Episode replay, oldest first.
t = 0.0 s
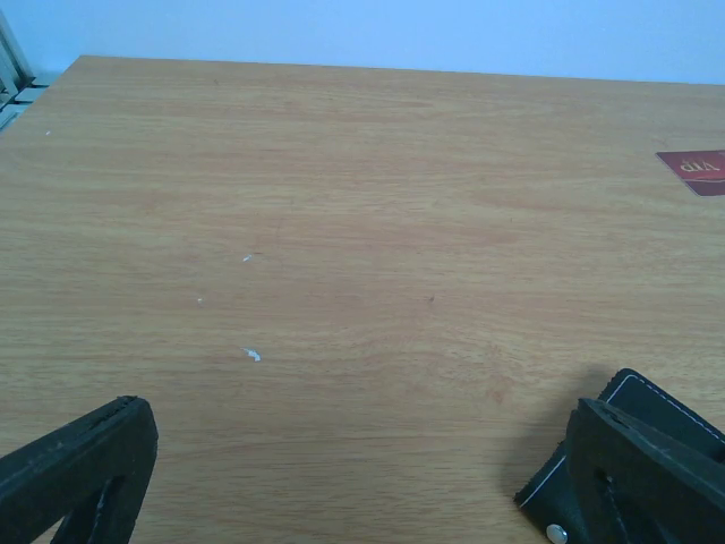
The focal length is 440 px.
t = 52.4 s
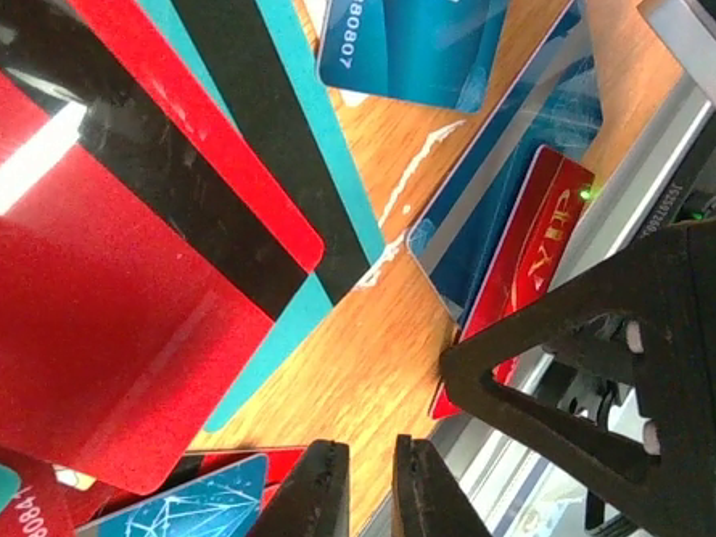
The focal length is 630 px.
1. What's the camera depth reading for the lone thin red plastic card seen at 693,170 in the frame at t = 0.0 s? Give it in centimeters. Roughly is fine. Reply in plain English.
About 32 centimetres from the camera.
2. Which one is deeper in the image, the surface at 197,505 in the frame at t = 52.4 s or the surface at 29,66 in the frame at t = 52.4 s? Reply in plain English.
That would be the surface at 197,505 in the frame at t = 52.4 s.
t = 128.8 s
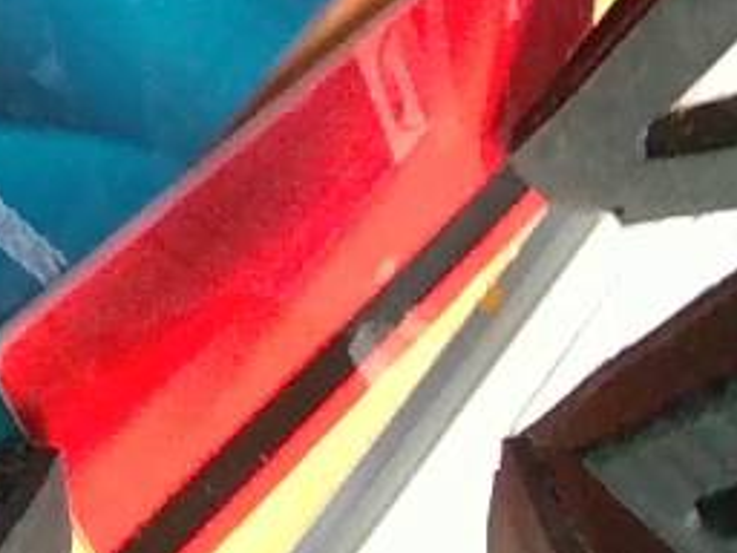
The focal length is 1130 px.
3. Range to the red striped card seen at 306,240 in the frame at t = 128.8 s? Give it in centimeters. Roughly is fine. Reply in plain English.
I'd say 11 centimetres.
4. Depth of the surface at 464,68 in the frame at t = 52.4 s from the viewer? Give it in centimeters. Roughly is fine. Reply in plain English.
14 centimetres or so.
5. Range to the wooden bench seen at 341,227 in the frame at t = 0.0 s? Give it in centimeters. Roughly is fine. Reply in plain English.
I'd estimate 26 centimetres.
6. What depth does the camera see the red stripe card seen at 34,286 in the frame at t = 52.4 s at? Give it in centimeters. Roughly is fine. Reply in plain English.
Estimated at 8 centimetres.
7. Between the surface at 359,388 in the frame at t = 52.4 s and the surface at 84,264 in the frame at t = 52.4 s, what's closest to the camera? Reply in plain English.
The nearer one is the surface at 84,264 in the frame at t = 52.4 s.
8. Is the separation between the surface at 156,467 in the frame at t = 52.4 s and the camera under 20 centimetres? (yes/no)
Yes.
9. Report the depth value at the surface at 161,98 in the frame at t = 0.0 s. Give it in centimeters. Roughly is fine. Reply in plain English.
Around 36 centimetres.
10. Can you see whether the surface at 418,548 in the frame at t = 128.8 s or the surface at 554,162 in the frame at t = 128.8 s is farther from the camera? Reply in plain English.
Probably the surface at 418,548 in the frame at t = 128.8 s.
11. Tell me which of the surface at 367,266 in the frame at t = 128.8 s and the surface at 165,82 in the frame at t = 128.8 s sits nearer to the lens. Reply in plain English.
The surface at 165,82 in the frame at t = 128.8 s is in front.
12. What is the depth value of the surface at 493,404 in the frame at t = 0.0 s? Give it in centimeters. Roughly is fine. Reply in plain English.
Estimated at 19 centimetres.
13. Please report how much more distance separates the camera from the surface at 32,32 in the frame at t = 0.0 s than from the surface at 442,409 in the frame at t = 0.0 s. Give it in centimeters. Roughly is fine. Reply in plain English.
Depth difference is 20 centimetres.
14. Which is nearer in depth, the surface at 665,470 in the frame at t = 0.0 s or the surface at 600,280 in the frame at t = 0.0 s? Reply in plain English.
It's the surface at 665,470 in the frame at t = 0.0 s.
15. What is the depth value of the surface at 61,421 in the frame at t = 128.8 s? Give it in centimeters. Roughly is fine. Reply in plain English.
About 10 centimetres.
